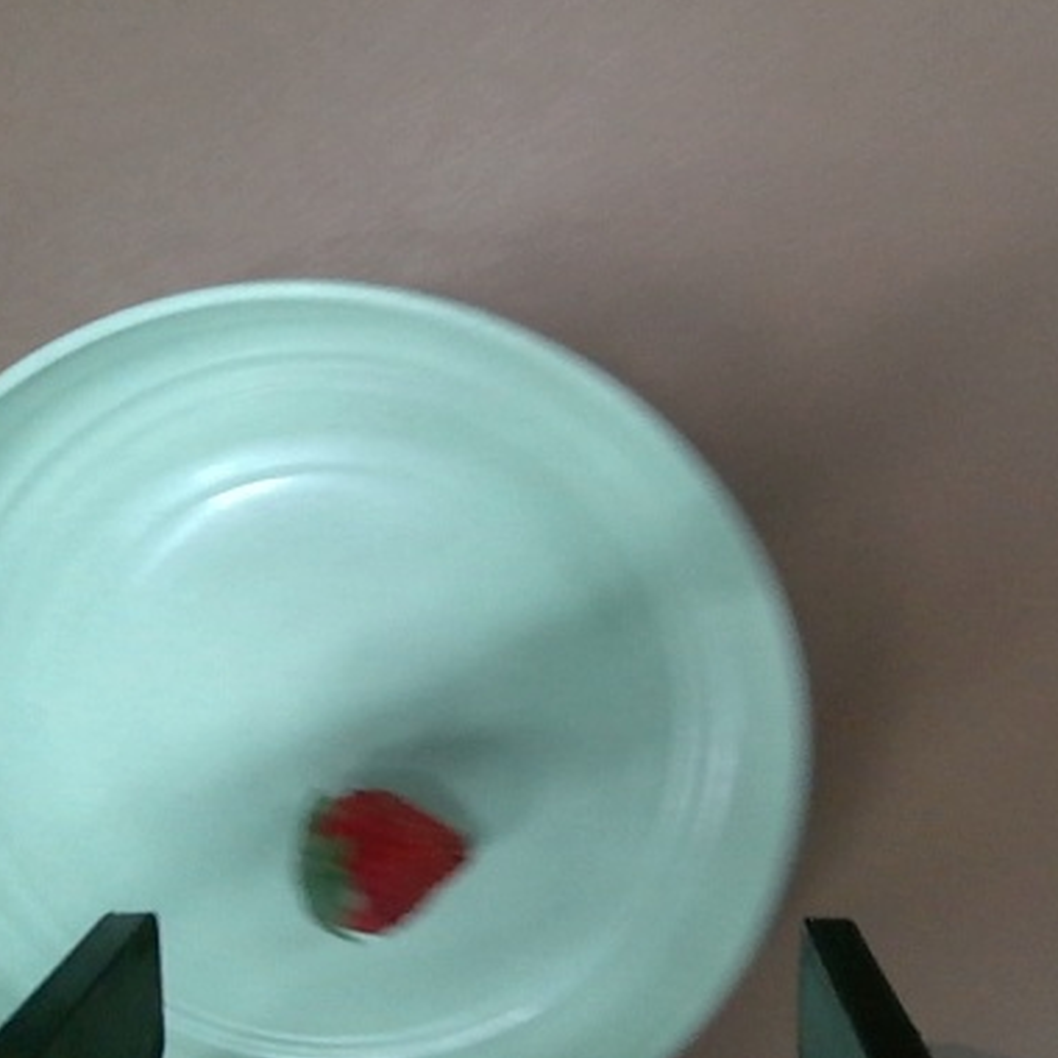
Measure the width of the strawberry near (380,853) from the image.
Roughly 1.2 in

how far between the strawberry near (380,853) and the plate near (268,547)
Roughly 2.7 in

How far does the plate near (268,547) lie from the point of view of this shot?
Roughly 8.8 in

